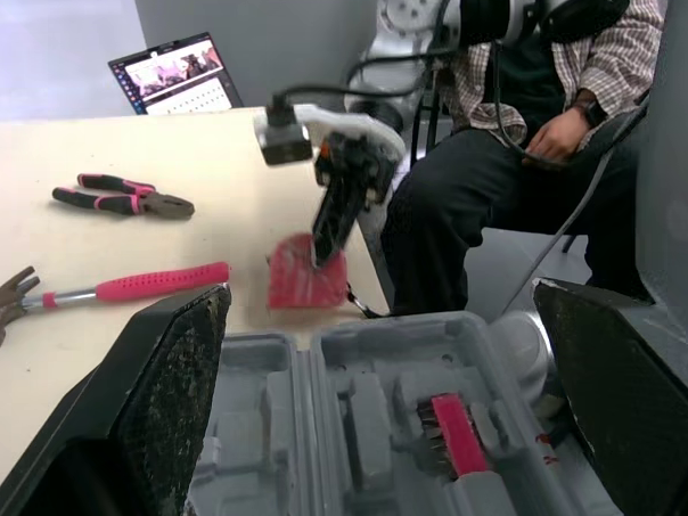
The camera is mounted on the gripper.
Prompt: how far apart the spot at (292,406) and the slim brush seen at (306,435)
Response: Can't see any slim brush

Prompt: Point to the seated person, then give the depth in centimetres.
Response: (545,115), 94.9 cm

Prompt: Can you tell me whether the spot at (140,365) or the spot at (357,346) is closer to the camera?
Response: The spot at (140,365)

